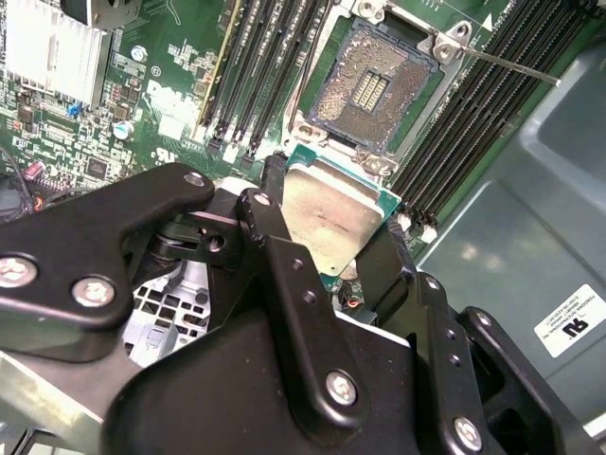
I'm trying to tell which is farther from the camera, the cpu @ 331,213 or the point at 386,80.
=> Between the point at 386,80 and the cpu @ 331,213, the one that lies farther from the camera is the point at 386,80.
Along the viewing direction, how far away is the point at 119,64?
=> The point at 119,64 sits 0.201 m from the camera.
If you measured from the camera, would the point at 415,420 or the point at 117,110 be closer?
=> Looking at the point at 415,420 and the point at 117,110, the camera sits closer to the point at 415,420.
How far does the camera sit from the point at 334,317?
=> The distance from the camera to the point at 334,317 is 0.078 m.
